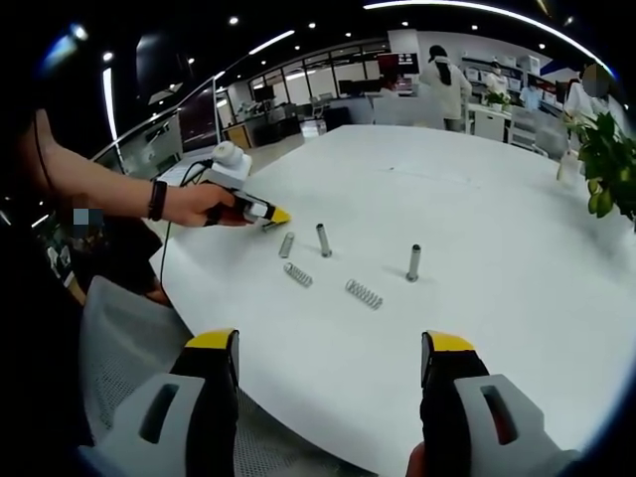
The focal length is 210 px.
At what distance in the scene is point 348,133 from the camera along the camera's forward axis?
3.067 ft

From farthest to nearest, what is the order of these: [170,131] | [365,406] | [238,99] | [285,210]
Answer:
[238,99] > [170,131] > [285,210] > [365,406]

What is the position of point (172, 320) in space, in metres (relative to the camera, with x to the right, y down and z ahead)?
(-0.282, 0.142, 0.292)

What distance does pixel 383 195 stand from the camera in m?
0.44

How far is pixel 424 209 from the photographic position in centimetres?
37.8

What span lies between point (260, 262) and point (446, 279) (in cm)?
29.8

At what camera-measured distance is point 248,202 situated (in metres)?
0.34

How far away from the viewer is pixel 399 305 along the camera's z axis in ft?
0.80

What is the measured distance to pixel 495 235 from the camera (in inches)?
11.28

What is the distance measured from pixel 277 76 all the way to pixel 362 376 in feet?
22.18

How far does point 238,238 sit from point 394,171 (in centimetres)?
42.3

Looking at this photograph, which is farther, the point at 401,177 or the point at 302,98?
the point at 302,98

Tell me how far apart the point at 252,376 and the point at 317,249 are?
220 mm

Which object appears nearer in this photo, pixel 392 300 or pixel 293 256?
pixel 392 300

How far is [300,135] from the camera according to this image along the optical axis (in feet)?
15.29

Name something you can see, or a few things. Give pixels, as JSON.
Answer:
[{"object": "ceiling lights", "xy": [234, 20]}]

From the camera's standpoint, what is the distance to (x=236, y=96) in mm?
4653

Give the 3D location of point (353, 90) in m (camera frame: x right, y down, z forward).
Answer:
(0.673, -3.756, 4.175)
